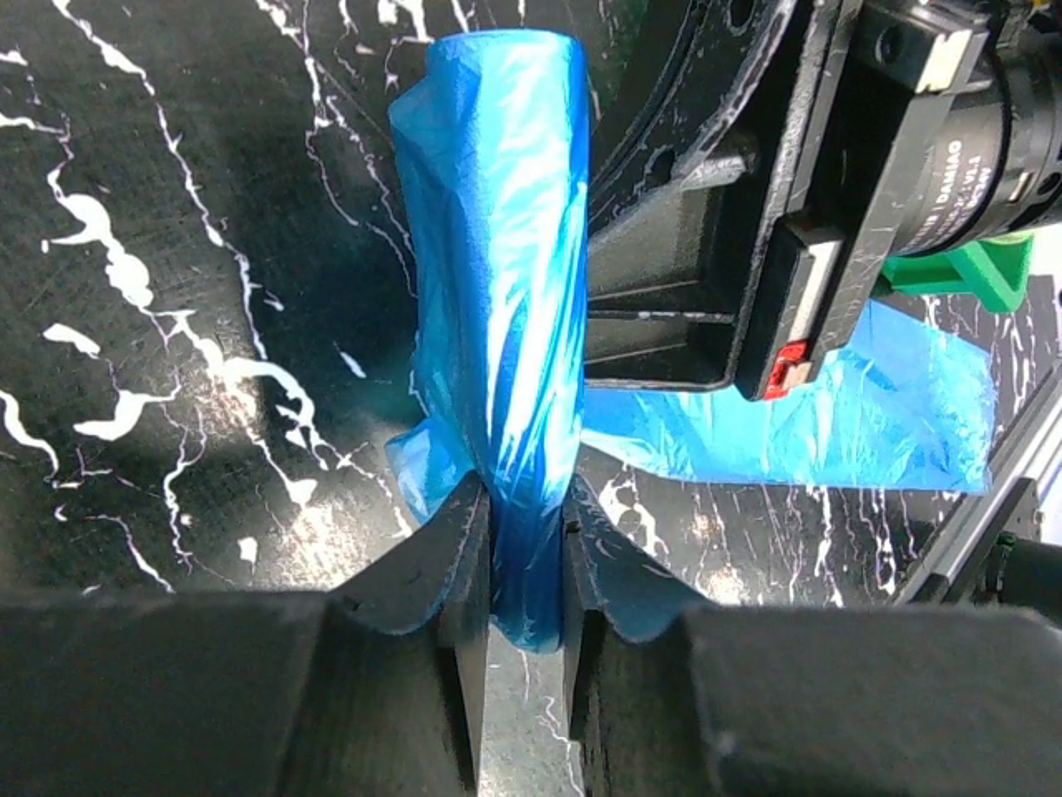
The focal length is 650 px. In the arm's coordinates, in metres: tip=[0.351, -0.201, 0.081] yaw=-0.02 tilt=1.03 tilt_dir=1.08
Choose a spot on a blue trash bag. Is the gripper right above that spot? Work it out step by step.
Blue trash bag: at (492, 132)
Spot straight below the gripper: (394, 465)
Gap right in the image: about -0.027 m, ignoring height (the point only appears right of the landing spot because of the viewpoint)
Gap up in the image: about 0.066 m
Image right, in the arm's axes = (cos(yaw), sin(yaw)) = (cos(-0.02), sin(-0.02)) = (1.000, -0.020)
Image up, in the arm's axes = (-sin(yaw), cos(yaw)) = (0.020, 1.000)
Move = gap right * image right + gap up * image up = -0.027 * (1.000, -0.020) + 0.066 * (0.020, 1.000) = (-0.026, 0.067) m
Goal = tip + move = (0.351, -0.201) + (-0.026, 0.067) = (0.325, -0.134) m
Length of the move = sqrt((-0.026)^2 + 0.067^2) = 0.072 m
Lined up (within 0.02 m)? 0.072 >= 0.02, so no
